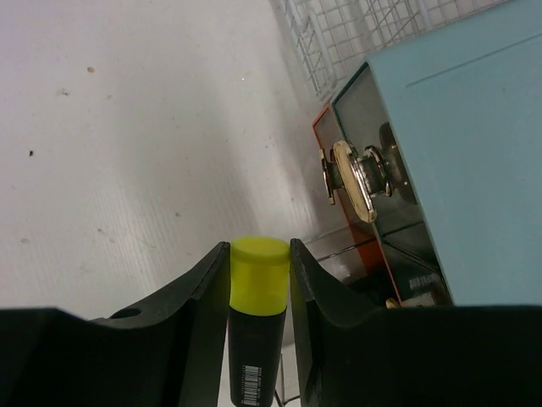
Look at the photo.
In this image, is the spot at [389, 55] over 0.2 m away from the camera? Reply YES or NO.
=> NO.
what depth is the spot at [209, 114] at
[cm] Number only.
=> 26.0
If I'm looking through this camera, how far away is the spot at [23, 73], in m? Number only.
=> 0.254
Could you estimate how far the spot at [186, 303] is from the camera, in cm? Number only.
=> 8.1
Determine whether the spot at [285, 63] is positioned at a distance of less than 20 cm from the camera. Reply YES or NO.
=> NO.
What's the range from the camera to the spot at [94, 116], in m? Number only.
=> 0.258
